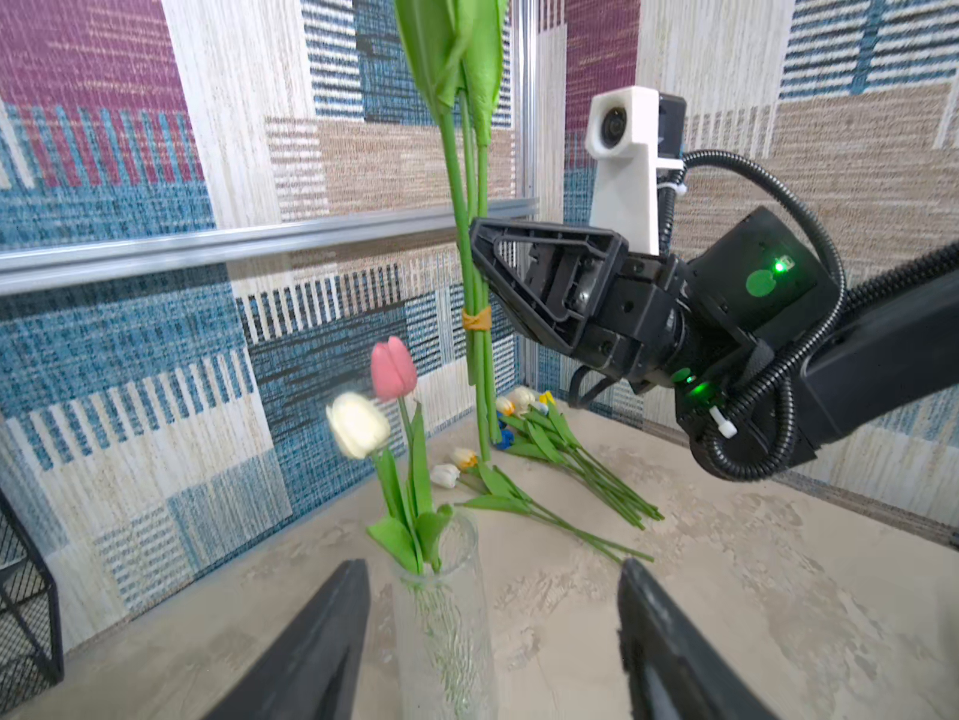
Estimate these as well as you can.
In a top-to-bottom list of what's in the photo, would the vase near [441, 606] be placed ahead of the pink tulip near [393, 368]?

no

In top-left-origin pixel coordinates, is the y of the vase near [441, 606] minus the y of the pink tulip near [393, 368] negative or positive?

positive

